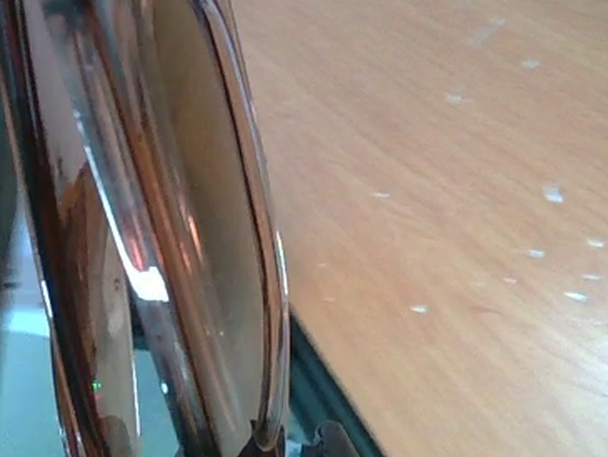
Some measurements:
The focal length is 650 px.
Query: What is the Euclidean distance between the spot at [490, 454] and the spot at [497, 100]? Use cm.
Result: Approx. 19.1cm
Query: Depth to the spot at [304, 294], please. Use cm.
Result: Approx. 51.8cm
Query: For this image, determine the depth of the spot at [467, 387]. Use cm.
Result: Approx. 37.5cm
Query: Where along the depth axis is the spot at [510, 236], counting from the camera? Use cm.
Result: Approx. 35.3cm
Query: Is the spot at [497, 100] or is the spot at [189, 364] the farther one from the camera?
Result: The spot at [497, 100]
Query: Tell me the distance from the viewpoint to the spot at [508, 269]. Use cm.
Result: Approx. 35.3cm
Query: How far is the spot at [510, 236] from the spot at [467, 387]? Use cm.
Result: Approx. 9.0cm
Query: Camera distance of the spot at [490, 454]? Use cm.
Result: Approx. 36.0cm
